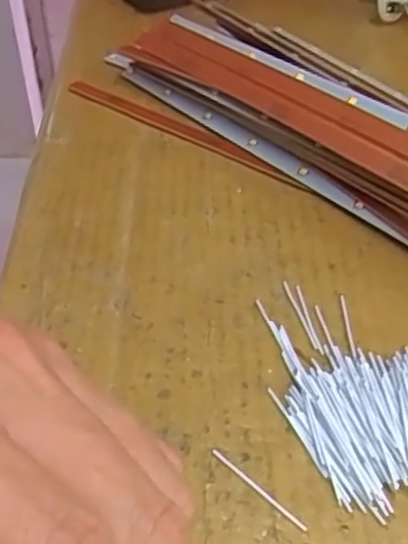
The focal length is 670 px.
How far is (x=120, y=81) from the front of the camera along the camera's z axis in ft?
1.266

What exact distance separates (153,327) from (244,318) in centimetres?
3.3

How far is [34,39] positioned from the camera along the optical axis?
1.528 meters

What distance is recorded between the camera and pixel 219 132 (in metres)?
0.339

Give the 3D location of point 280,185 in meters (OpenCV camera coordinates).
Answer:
(0.035, -0.039, 0.310)

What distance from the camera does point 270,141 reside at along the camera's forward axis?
31.9 cm

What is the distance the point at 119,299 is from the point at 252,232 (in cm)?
6.6

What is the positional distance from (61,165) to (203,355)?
0.136 metres

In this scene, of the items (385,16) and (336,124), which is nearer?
(336,124)

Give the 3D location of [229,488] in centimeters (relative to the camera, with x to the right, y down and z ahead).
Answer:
(0.7, 6.3, 19.1)

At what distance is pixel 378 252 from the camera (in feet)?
0.898

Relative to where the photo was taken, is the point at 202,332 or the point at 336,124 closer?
the point at 202,332

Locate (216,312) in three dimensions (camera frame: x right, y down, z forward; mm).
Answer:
(4, 15, 247)

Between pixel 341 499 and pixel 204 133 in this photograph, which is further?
pixel 204 133

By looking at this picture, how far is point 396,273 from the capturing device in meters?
0.264

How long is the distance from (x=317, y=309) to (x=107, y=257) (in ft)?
0.284

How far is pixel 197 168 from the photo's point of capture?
1.045ft

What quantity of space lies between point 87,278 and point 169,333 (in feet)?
0.149

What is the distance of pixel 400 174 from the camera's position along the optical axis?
0.263m

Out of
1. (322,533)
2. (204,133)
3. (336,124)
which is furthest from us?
(204,133)

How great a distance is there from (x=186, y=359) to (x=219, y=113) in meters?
0.155

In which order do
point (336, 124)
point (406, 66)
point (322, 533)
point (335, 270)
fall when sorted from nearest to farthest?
point (322, 533) → point (335, 270) → point (336, 124) → point (406, 66)

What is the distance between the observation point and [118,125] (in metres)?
0.351
